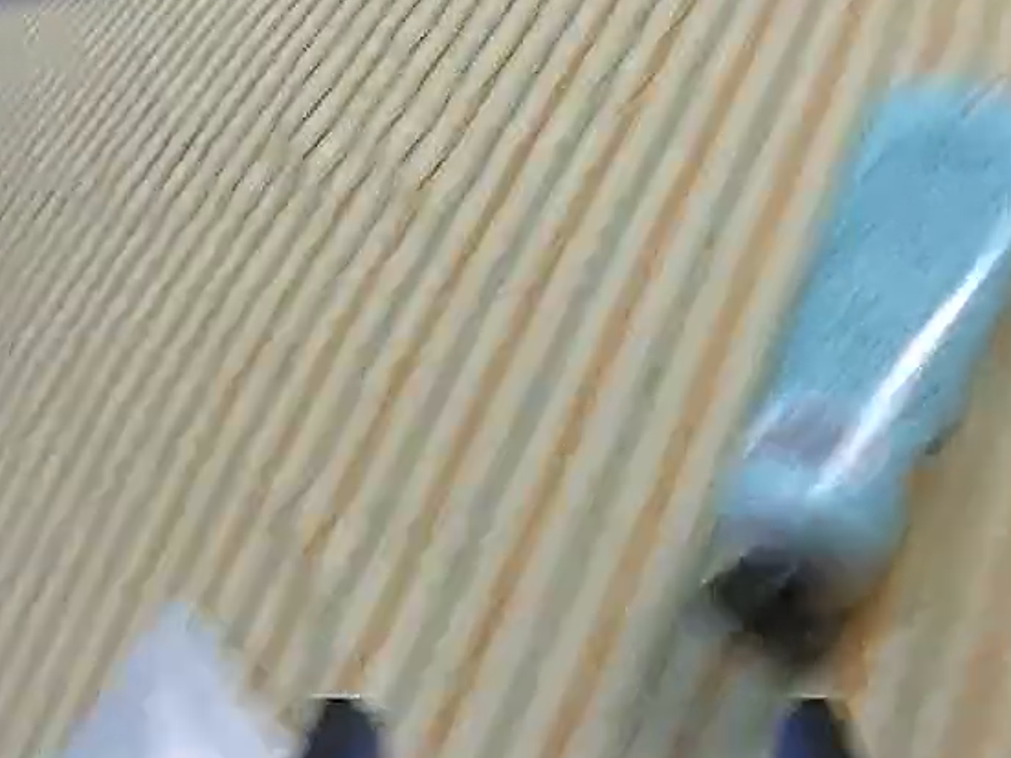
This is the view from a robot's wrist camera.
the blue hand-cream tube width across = 27 millimeters
